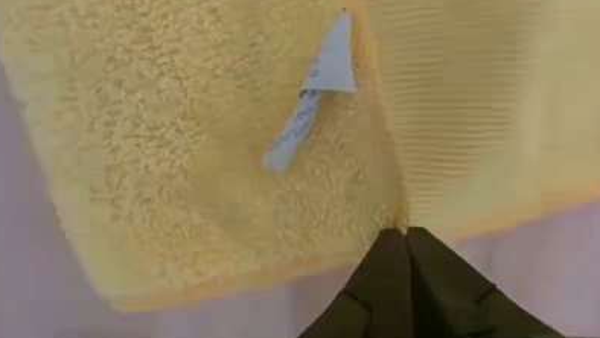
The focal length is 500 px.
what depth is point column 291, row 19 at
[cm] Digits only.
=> 13.0
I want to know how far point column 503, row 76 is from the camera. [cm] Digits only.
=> 13.4
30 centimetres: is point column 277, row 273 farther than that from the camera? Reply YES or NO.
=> NO
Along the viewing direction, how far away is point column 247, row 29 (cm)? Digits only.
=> 13.2
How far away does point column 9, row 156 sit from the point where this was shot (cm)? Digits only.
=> 14.8
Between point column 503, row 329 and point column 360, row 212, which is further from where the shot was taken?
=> point column 360, row 212
